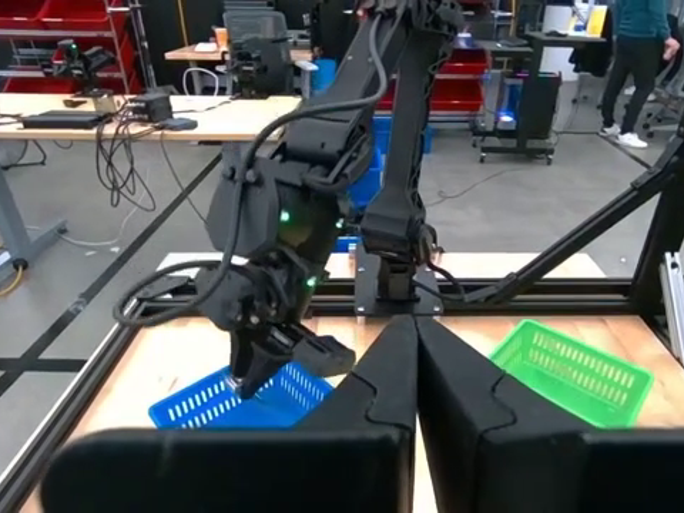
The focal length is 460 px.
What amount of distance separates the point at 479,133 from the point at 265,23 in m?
1.962

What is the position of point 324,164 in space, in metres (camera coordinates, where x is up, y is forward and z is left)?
(0.076, 0.385, 0.014)

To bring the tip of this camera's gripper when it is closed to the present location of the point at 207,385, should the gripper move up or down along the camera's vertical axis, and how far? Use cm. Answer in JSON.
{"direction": "down", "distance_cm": 11.6}

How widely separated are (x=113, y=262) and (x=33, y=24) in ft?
9.171

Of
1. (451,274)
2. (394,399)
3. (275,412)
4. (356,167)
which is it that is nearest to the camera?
(394,399)

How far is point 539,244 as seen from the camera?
251.4 centimetres

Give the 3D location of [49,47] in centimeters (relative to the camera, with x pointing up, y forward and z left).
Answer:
(176.7, 406.2, 247.1)

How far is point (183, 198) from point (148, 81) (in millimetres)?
1384

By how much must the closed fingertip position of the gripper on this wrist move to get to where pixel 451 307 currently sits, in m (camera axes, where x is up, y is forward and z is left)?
(-0.054, 0.553, -0.142)

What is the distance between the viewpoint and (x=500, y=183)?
333.3 cm

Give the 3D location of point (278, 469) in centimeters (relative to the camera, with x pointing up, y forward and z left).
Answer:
(-1.6, 3.5, 0.5)

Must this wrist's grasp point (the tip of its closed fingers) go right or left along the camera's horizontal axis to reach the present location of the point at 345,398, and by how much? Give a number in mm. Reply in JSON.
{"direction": "left", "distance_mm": 17}

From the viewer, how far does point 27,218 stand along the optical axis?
3.001m

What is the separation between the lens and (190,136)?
6.009ft

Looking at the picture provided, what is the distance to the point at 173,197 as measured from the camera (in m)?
3.265

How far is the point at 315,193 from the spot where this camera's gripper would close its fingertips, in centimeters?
28.0

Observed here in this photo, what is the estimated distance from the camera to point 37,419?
1.590 meters

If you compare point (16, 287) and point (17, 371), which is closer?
point (17, 371)

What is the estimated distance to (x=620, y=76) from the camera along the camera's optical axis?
3554 mm

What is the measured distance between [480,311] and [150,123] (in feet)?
5.605

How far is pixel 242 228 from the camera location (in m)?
0.351

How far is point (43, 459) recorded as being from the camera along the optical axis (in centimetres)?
47.0

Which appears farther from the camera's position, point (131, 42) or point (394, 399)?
point (131, 42)

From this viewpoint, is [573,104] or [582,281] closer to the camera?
[582,281]

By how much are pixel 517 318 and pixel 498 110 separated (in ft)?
11.854

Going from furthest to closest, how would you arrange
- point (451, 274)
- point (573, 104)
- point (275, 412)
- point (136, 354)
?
point (573, 104) → point (451, 274) → point (136, 354) → point (275, 412)

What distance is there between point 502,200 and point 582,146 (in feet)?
5.475
